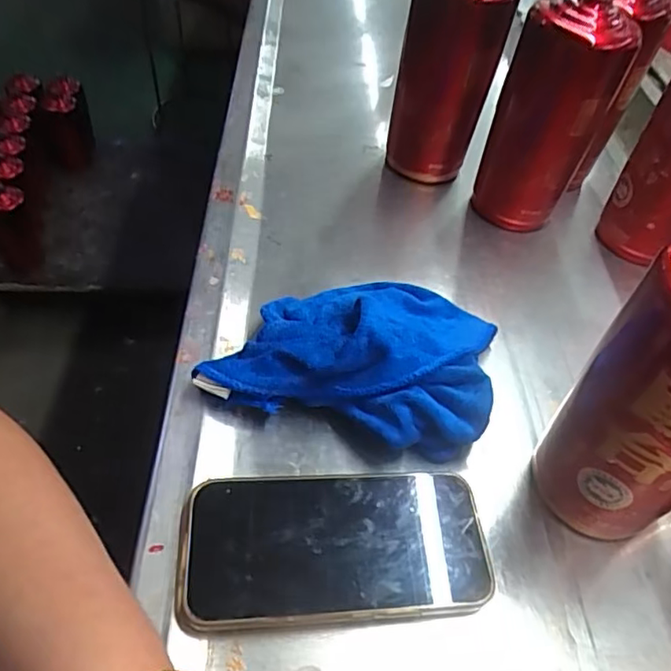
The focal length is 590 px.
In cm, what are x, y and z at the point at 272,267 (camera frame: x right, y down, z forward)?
(-4.9, -5.4, 46.7)

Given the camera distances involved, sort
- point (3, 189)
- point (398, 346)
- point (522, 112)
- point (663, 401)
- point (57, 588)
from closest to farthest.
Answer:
point (57, 588), point (663, 401), point (398, 346), point (522, 112), point (3, 189)

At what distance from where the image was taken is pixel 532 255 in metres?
0.51

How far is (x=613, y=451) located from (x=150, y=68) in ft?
5.91

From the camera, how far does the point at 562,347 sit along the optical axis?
1.408ft

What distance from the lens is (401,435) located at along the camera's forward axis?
13.44 inches

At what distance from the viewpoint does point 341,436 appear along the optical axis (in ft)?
1.21

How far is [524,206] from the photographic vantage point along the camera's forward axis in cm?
49.9

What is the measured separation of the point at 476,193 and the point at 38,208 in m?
1.02

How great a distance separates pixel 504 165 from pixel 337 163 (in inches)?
36.23

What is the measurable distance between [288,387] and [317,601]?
12.5 centimetres

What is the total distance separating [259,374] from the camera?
364mm

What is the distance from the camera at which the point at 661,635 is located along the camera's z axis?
30.6 cm

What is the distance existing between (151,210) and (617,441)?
1.41 m

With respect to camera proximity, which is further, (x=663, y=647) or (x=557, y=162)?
(x=557, y=162)

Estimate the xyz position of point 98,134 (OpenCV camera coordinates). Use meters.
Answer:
(-0.552, -0.470, 1.397)

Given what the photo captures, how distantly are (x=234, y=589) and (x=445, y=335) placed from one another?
8.14 inches

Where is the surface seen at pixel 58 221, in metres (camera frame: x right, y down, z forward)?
(-0.573, -0.236, 1.239)

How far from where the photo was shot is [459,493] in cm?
33.7

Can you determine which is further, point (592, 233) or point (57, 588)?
point (592, 233)

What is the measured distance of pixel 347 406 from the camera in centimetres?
35.7

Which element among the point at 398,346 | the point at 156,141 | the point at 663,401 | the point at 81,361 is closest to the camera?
the point at 663,401

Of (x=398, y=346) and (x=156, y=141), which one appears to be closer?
(x=398, y=346)
